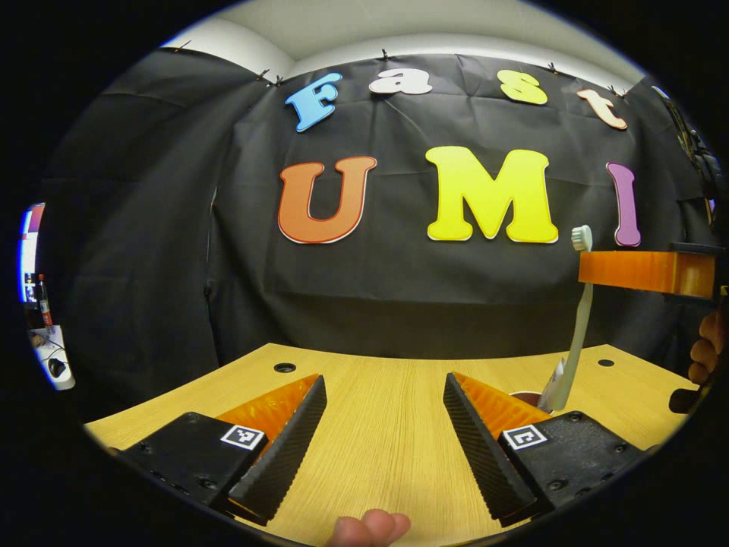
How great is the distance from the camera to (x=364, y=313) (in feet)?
1.883

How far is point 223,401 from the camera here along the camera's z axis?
0.979 feet

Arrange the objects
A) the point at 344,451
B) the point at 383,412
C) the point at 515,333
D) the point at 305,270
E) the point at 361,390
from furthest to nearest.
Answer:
the point at 305,270, the point at 515,333, the point at 361,390, the point at 383,412, the point at 344,451

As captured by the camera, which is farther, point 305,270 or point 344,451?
point 305,270

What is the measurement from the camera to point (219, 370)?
0.403 metres

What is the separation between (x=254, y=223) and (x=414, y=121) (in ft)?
1.838

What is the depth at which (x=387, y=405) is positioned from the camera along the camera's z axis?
1.105 feet

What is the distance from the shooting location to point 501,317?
496 mm

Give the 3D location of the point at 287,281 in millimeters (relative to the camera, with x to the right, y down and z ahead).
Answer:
(-205, 23, 622)

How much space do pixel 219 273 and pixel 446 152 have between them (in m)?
0.726

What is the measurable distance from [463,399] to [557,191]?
2.159 feet

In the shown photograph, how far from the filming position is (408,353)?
54.9 centimetres

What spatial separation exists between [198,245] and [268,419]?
65.9 centimetres

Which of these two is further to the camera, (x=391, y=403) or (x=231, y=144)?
(x=231, y=144)

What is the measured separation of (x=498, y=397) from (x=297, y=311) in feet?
1.868

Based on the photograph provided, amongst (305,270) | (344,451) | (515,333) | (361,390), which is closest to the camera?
(344,451)

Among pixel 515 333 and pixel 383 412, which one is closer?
pixel 383 412

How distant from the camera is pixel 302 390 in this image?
12.3 cm

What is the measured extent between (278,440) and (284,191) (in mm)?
696

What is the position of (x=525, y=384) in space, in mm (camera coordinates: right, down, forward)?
(306, 245, 347)

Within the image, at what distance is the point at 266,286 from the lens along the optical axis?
2.061ft

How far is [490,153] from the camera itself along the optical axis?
501 millimetres

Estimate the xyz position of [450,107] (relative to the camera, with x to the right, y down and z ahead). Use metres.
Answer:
(0.235, -0.563, 0.525)
